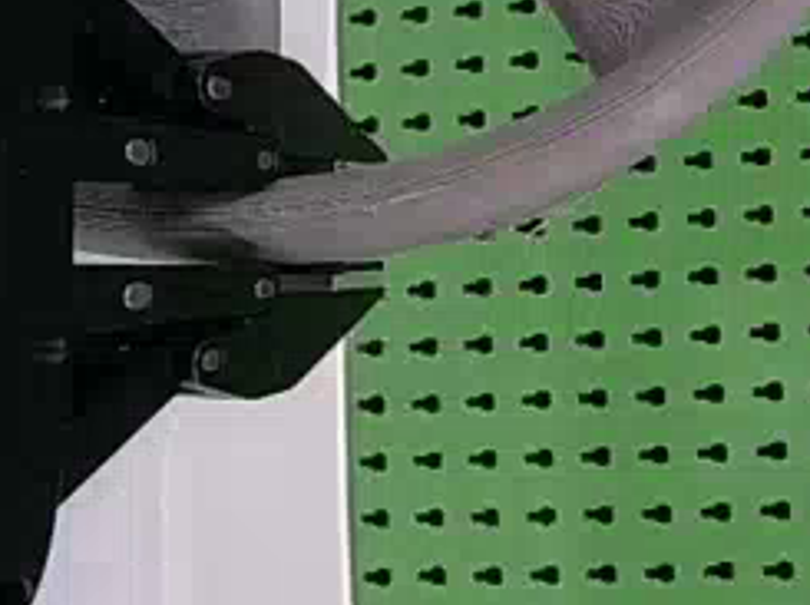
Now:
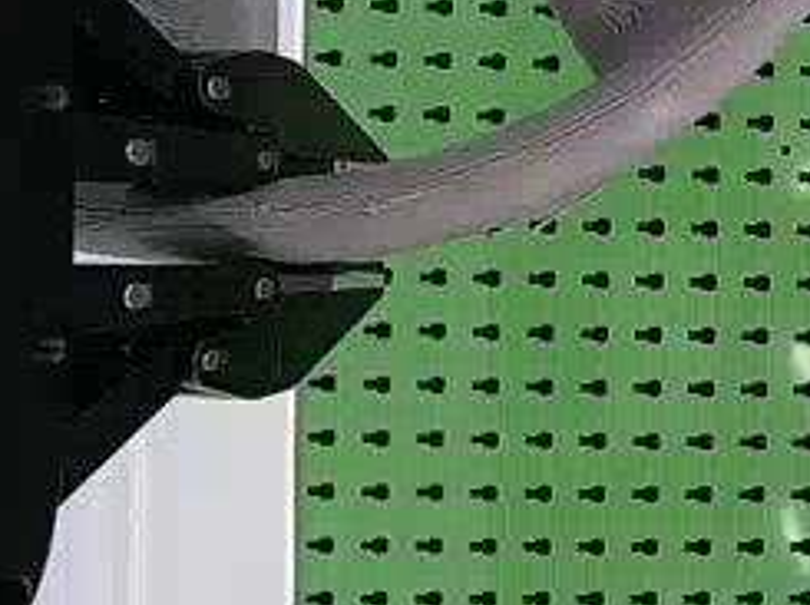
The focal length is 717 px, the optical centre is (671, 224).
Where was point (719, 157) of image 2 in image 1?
[771, 194]
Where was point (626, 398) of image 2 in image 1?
[690, 465]
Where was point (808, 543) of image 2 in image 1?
out of view
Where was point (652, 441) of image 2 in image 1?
[723, 511]
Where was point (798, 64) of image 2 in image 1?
out of view
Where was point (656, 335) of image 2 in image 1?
[718, 394]
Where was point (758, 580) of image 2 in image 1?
out of view
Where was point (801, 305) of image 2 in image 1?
out of view
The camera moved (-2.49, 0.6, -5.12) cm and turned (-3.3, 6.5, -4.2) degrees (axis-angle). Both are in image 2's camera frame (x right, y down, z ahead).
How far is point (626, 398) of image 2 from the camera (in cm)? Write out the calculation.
Same point in image 1: (690, 465)
Lens distortion: small
Corrected for the turn = (690, 465) rotated by (3.3, -6.5, 4.2) degrees = (593, 419)
Parallax in x = 593 - 626 = -33 px
Pixels from centre = 593 - 671 = -78 px
Depth = (focal length · move right - pixels from centre · move ahead) / parallax = (717 · (-2.49) - (-78) · (-5.12)) / (-33) = (-1785.33 - 399.36) / (-33) = -2184.69 / (-33) = 66.2 cm
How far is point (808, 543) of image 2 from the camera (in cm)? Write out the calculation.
Same point in image 1: out of view, so can't triangulate
Estimated depth ≈ 67.1 cm
